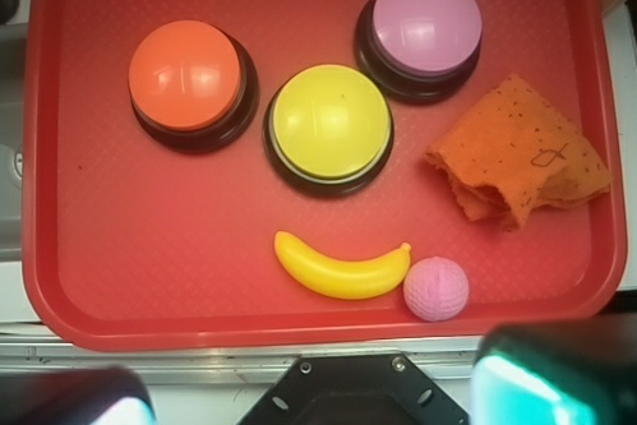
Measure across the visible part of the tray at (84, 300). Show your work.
Actual size ~ 41.1 cm
Edge pixels: (24, 140), (615, 140)
Apparent size = 615 - 24 = 591 px
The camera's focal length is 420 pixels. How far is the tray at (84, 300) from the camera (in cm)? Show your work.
Depth = focal length * actual size / apparent size = 420 * 41.1 / 591 = 29.2 cm
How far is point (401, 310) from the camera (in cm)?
28.3
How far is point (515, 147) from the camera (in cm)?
25.9
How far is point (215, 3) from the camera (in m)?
0.295
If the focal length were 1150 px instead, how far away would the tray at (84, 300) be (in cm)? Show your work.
Depth = focal length * actual size / apparent size = 1150 * 41.1 / 591 = 80.0 cm
